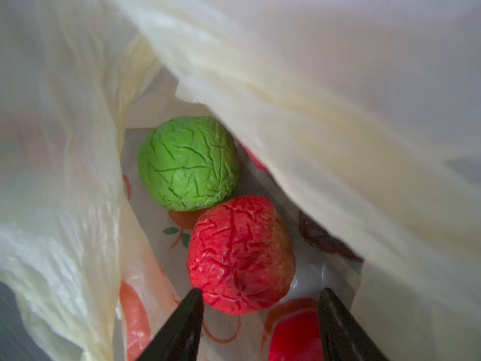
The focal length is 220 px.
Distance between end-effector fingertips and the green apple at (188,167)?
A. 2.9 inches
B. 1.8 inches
A
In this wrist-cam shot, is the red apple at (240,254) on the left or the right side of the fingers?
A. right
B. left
B
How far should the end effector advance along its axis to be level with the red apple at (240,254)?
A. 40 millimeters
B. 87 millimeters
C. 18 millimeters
C
